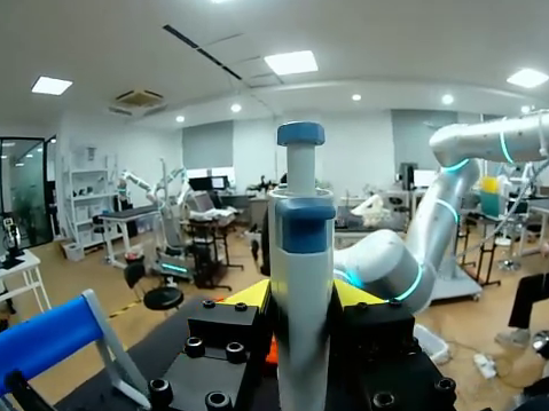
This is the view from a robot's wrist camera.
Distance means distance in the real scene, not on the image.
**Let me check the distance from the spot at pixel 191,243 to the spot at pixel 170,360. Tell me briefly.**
Straight line: 8.7 feet.

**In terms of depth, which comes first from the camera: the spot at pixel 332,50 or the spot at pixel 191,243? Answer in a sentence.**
The spot at pixel 332,50 is in front.

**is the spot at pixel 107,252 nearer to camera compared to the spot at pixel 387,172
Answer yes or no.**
Yes

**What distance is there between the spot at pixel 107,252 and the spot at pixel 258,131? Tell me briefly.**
approx 13.4 feet

